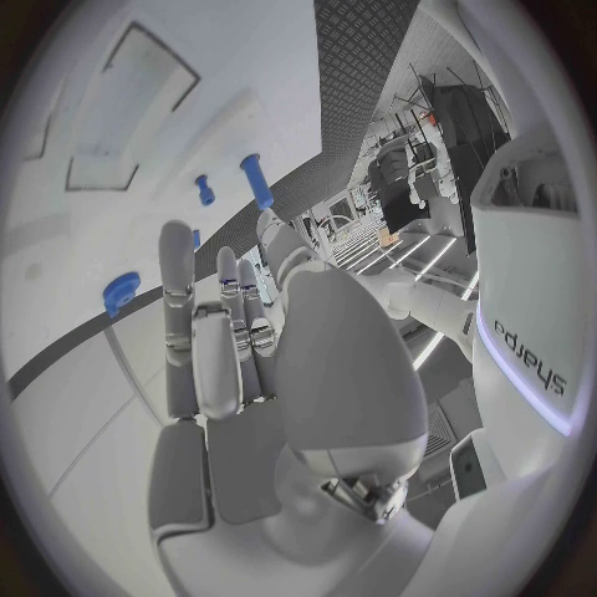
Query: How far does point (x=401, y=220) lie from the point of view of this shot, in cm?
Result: 270.5 cm
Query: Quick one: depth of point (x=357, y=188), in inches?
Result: 115.2 in
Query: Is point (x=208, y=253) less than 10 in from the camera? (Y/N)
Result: N
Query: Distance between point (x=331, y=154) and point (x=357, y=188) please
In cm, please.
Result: 334.2 cm
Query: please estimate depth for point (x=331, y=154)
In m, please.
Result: 0.244 m
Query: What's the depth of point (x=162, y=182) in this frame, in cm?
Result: 9.3 cm
